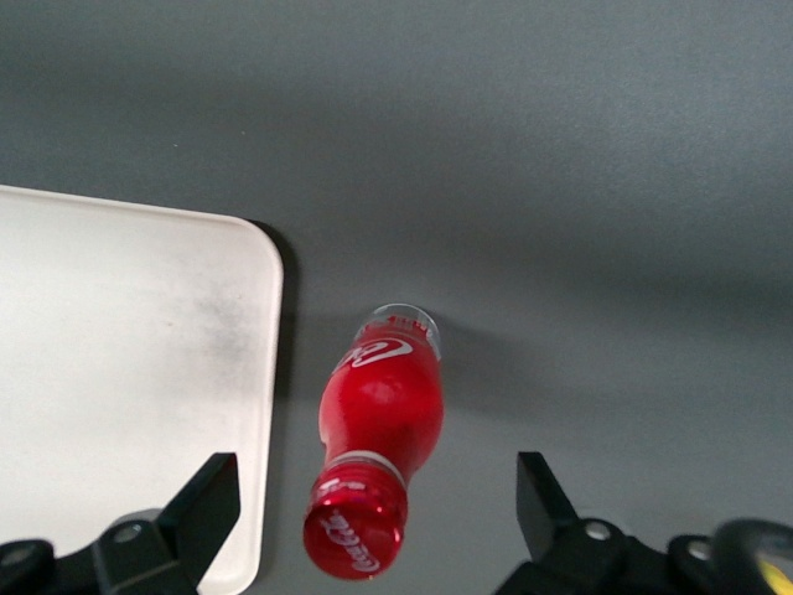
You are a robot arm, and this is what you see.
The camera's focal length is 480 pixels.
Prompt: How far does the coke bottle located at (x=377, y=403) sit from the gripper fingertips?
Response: 22 mm.

